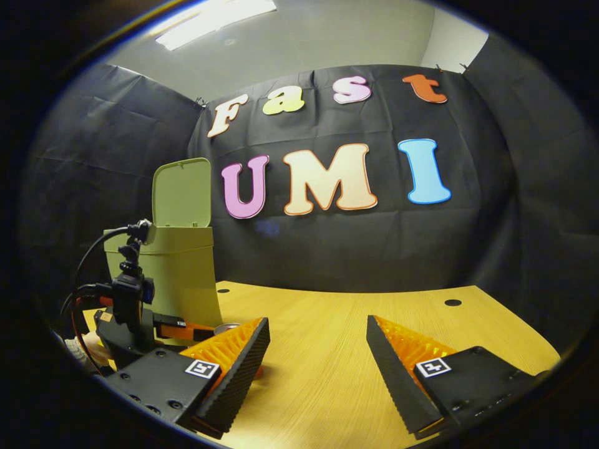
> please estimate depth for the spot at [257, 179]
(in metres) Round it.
0.93 m.
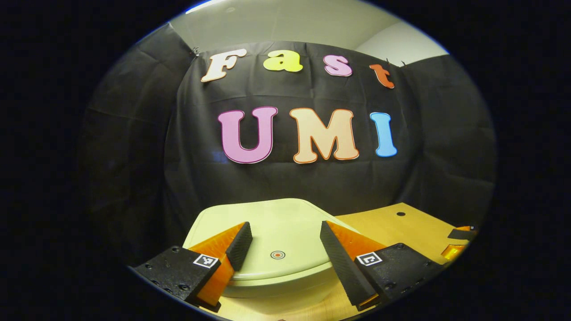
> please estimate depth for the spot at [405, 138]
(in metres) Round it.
0.63 m.
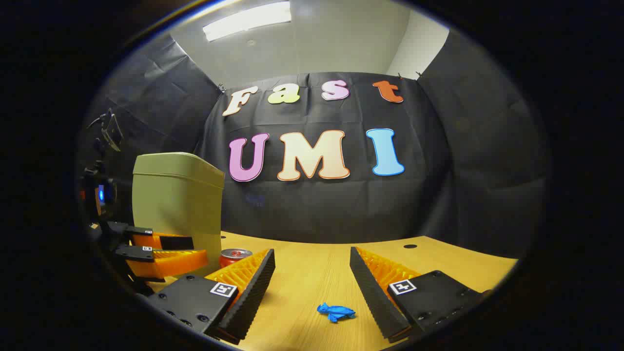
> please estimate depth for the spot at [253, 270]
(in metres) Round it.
0.09 m.
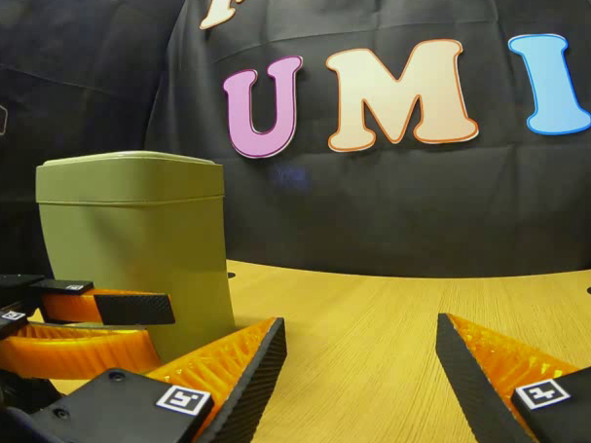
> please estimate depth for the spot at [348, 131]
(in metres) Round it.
0.75 m.
